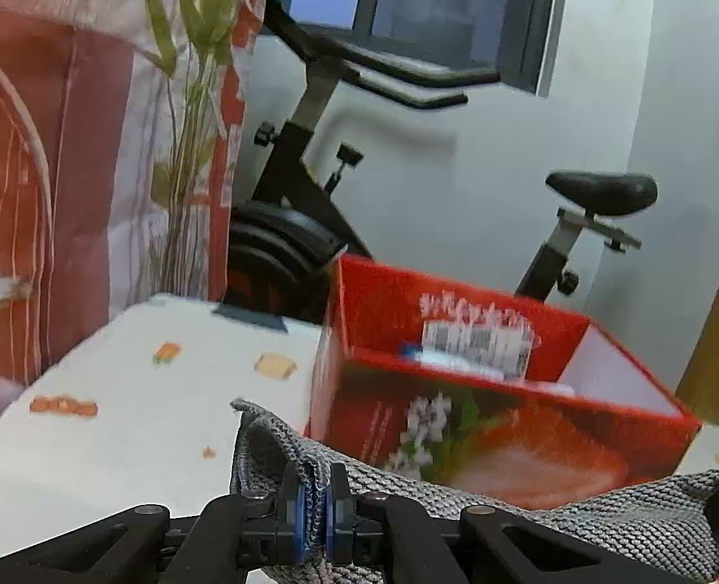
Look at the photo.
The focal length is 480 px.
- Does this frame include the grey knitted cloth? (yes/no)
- Yes
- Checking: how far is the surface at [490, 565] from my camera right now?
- The camera is 74 mm from the surface at [490, 565].
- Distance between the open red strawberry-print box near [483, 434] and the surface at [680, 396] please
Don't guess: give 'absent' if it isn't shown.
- Just about 684 mm.
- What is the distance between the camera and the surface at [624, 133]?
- 1140 mm or so.
